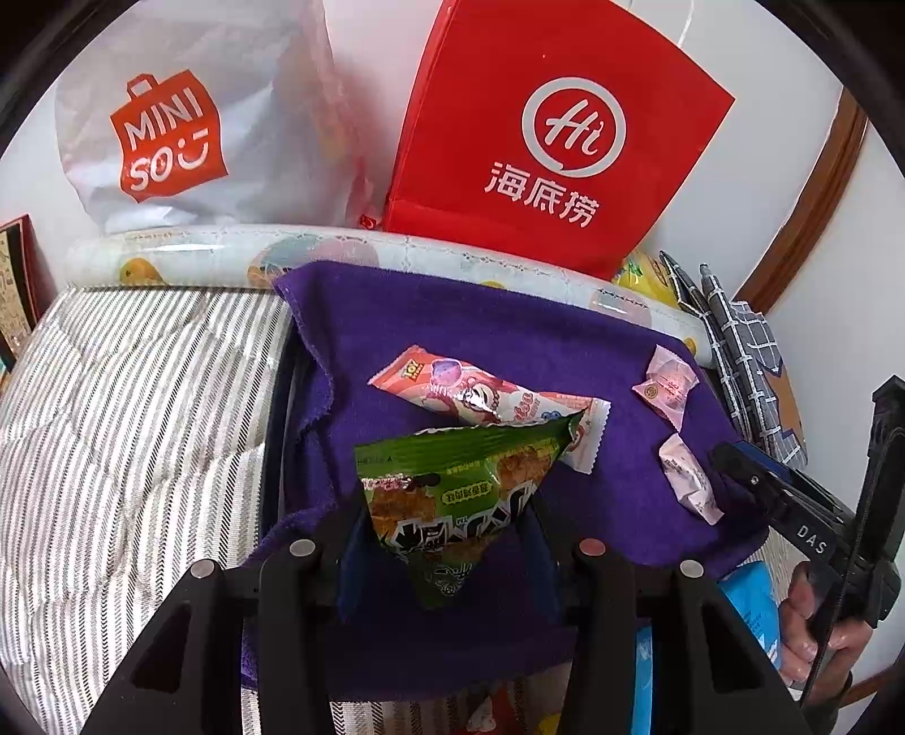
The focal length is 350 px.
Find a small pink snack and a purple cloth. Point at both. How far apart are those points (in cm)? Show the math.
Small pink snack: pixel (438, 384), depth: about 17.4 cm
Purple cloth: pixel (356, 317), depth: about 19.3 cm
Gap in the image plane: about 6.2 cm
Depth gap = 19.3 - 17.4 = 1.9 cm
Distance = sqrt(gap in the image plane^2 + depth gap^2) = sqrt(6.2^2 + 1.9^2) = 6.5 cm
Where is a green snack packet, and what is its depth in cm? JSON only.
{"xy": [441, 491], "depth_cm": 8.2}
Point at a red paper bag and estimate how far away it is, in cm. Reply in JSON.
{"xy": [554, 126], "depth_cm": 18.5}
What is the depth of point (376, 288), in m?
0.193
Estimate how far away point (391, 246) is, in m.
0.201
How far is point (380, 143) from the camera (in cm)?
27.1
